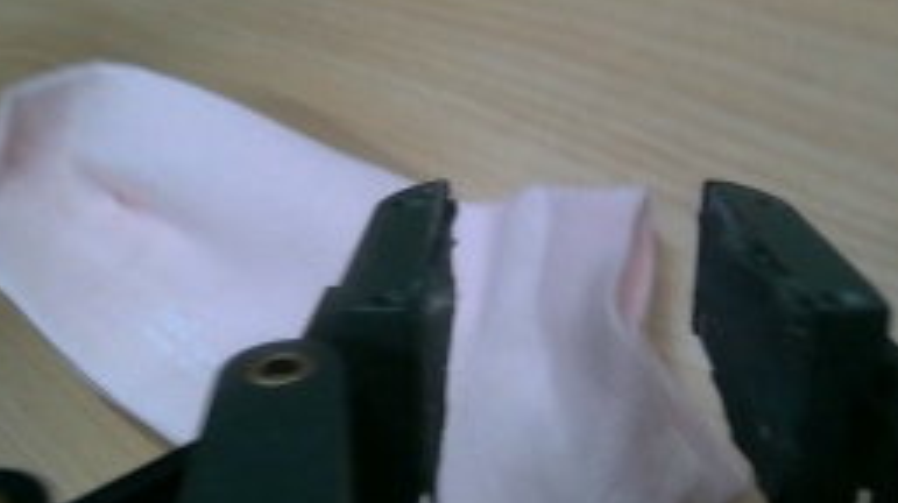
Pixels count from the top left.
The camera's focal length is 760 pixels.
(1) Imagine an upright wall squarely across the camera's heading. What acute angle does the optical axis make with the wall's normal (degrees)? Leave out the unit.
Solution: 53
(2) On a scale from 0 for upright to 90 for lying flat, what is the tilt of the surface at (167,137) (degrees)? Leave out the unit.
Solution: 73
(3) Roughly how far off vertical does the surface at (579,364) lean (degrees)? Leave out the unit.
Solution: 59
